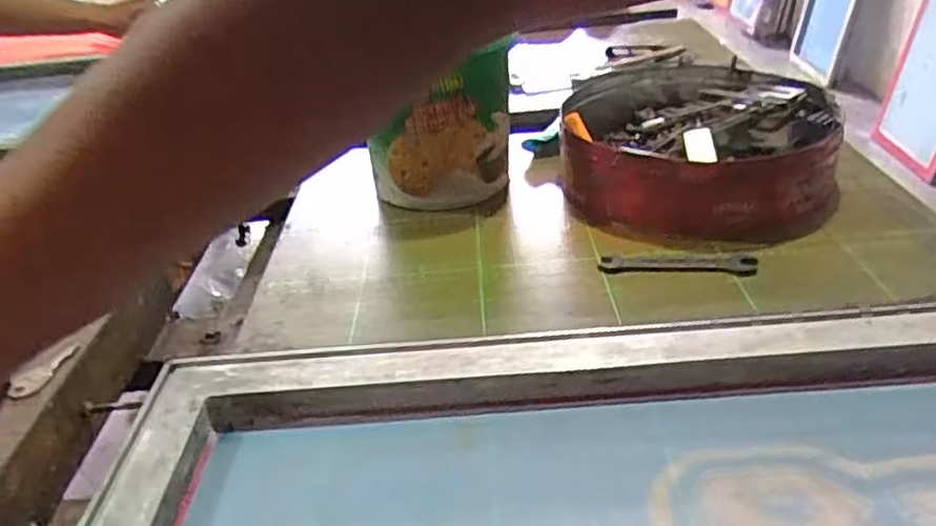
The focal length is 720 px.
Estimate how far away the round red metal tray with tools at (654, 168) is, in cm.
72.5
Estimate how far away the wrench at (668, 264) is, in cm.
59.8
